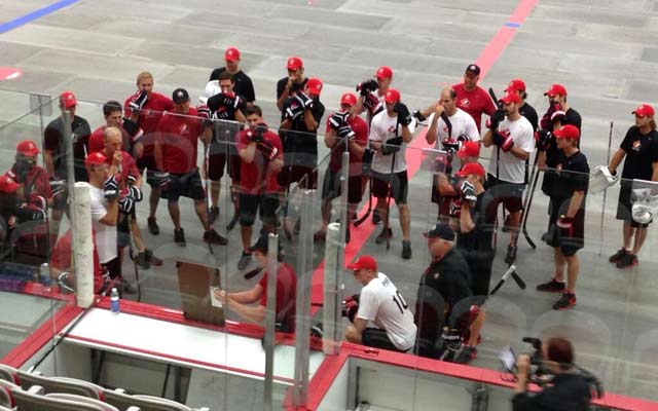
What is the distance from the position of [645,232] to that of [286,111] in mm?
4777

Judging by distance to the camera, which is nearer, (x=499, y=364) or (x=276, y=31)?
(x=499, y=364)

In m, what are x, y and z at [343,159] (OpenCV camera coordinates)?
(0.12, -0.38, 9.42)

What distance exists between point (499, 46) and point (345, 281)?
11.6 metres

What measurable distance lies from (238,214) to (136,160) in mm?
1364

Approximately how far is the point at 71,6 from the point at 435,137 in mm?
11543

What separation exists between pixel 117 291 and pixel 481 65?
10.2 m

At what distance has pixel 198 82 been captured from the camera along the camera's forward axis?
17.6m

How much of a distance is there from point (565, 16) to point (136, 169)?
13.0m

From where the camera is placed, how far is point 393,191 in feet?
32.4

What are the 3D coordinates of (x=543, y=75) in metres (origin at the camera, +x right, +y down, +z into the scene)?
(3.44, -2.09, 18.41)

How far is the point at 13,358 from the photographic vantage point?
30.6 feet

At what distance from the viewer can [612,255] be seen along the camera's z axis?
8.89 meters

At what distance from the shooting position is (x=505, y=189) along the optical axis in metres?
9.66

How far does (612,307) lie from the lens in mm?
9047

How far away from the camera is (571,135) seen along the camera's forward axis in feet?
35.8

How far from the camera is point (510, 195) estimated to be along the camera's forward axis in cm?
963

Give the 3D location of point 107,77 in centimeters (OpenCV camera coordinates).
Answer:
(-343, -198, 1775)

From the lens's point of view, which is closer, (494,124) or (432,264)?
(432,264)

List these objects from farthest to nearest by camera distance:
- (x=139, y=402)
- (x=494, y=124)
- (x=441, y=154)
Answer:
(x=494, y=124), (x=441, y=154), (x=139, y=402)

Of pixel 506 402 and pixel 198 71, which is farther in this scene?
pixel 198 71

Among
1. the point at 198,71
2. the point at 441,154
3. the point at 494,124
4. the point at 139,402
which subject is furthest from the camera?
the point at 198,71

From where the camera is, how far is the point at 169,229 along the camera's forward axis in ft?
35.0
